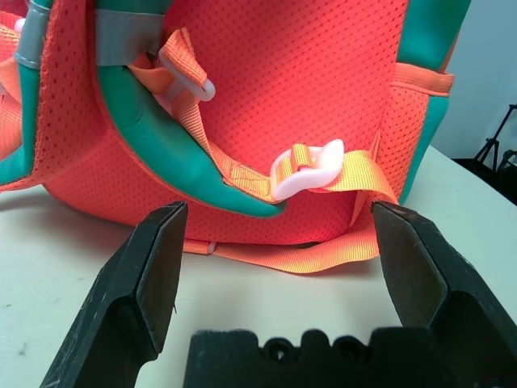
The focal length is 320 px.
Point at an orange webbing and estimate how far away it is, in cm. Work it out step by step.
Pixel: (426, 81)
Endpoints: (420, 91), (425, 69)
Size in pixels = √((425 - 420)² + (91 - 69)²) = 23 px
True size ≈ 1.1 cm
Distance = focal length × true size / size in pixels = 320 × 1.1 / 23 = 15.3 cm
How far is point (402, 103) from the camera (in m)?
0.16
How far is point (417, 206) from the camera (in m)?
0.25
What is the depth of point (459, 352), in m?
0.08
